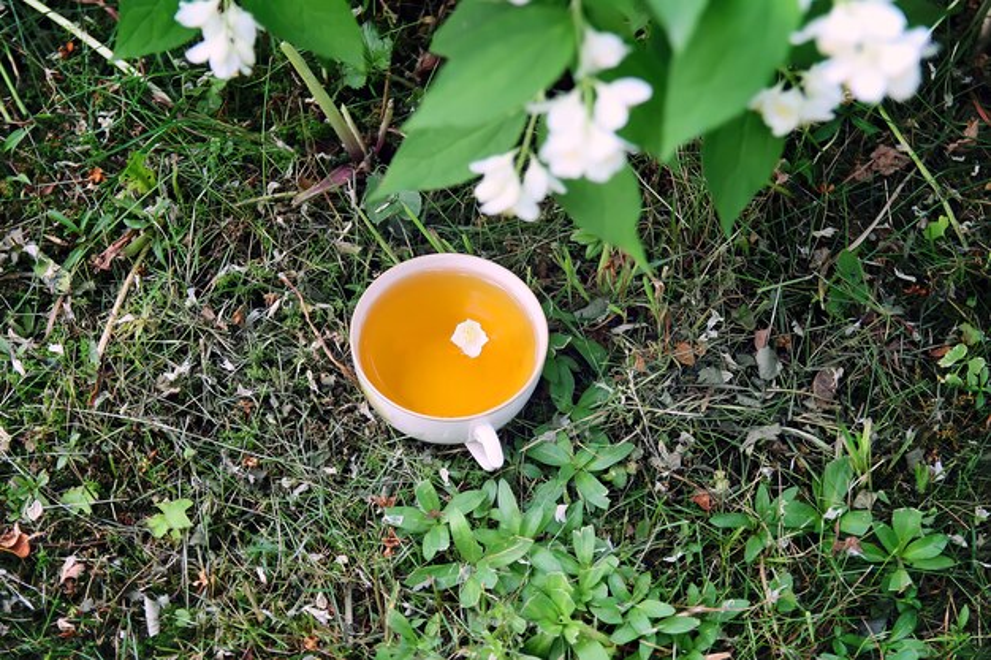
The estimated depth of the small green plant at pixel (583,464) from the camera is 84.4 cm.
The estimated depth of the stem at pixel (925,176) from the camera is 89.7 cm.
The estimated depth of the dark green leaf at pixel (447,154) from the camera is 66.5 cm.
The estimated depth of the white ceramic cup at pixel (455,424) from the camera is 80.0 cm.
The estimated depth of point (68,217) from the camera is 90.4 cm.
The estimated depth of the cup rim at pixel (453,265) from the camera is 83.9 cm.
